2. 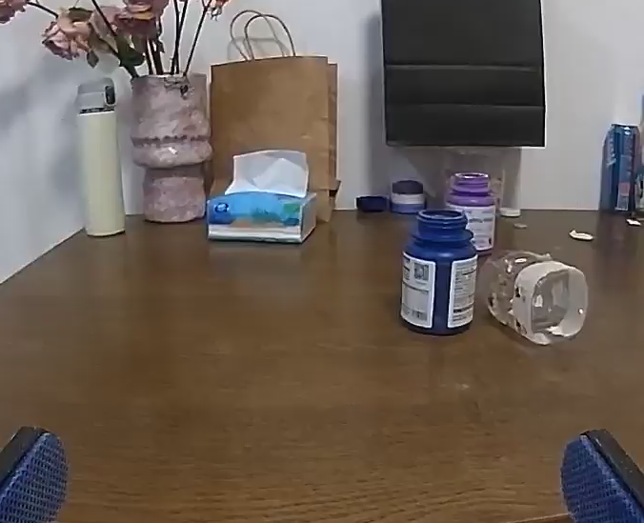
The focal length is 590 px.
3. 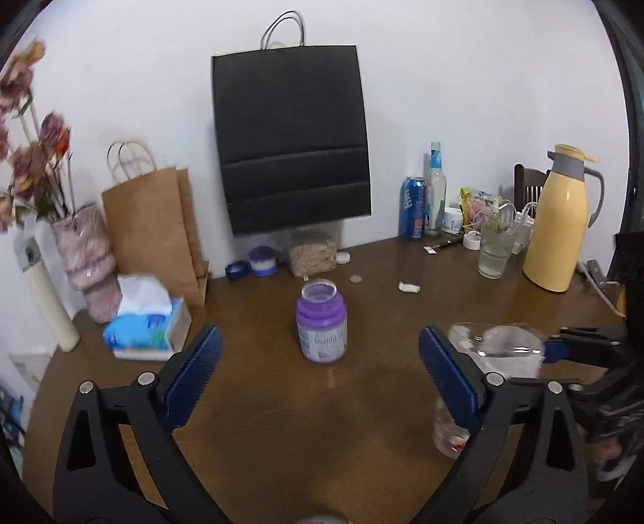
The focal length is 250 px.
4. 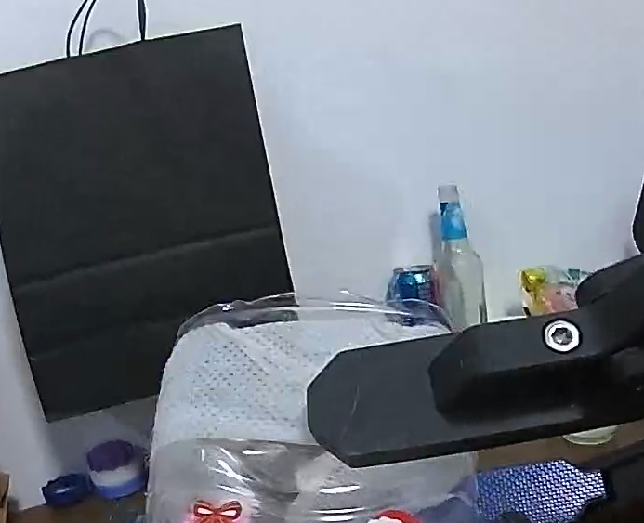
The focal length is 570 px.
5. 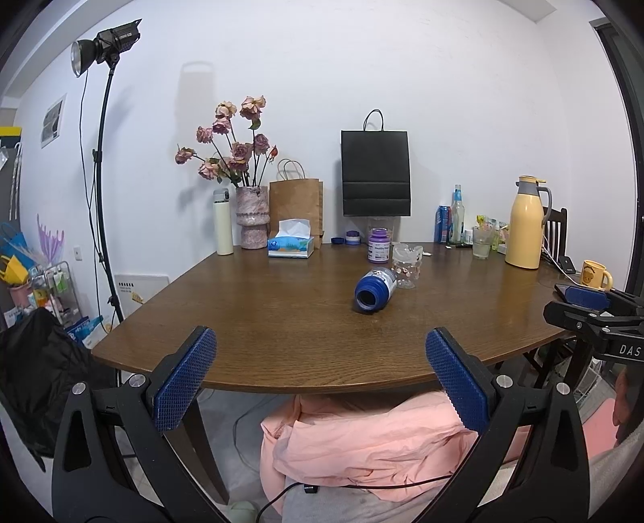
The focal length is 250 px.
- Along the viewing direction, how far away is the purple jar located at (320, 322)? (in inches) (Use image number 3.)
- ~10.9 inches.
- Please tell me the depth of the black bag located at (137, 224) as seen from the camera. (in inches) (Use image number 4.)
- ~19.2 inches.
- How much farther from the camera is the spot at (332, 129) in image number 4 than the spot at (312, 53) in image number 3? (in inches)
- 15.5 inches.
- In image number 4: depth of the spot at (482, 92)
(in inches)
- ~31.6 inches.
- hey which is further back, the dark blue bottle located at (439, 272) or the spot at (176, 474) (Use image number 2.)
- The dark blue bottle located at (439, 272).
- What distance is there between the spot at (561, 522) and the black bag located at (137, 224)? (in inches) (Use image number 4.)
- ~17.3 inches.
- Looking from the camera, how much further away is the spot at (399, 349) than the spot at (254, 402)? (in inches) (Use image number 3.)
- ~2.5 inches.
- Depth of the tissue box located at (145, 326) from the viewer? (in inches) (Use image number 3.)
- ~11.4 inches.
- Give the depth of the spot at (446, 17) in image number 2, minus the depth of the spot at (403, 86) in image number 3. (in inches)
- 13.1 inches.
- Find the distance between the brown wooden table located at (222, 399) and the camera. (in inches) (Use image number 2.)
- ~15.5 inches.
